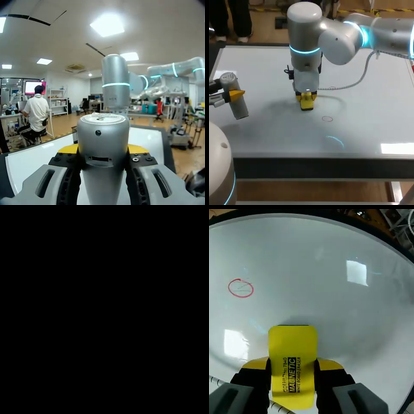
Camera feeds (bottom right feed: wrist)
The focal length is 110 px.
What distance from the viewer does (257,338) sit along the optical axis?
4.75 inches

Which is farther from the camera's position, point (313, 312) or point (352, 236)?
point (352, 236)

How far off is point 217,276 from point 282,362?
153mm

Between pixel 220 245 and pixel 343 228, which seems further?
pixel 343 228

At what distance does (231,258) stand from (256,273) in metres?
0.055

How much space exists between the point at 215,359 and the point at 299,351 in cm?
13.4

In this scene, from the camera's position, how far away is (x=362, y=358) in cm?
14.3

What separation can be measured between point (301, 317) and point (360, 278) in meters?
0.106

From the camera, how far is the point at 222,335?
111 mm

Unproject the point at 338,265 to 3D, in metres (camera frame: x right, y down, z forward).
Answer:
(0.041, -0.066, 0.146)

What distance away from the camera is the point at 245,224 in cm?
12.7

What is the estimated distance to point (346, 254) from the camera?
151mm

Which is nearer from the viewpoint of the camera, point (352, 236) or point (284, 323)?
point (284, 323)

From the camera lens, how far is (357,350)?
14.2 centimetres

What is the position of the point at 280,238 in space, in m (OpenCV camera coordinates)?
(-0.041, -0.111, 0.135)

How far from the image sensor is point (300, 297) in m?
0.134

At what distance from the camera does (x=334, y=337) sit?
13.7cm

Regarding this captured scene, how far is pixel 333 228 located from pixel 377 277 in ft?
0.369

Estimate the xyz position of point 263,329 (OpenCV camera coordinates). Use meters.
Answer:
(-0.057, 0.021, 0.123)

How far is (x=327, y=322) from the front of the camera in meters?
0.137

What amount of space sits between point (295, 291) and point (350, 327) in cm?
8.8
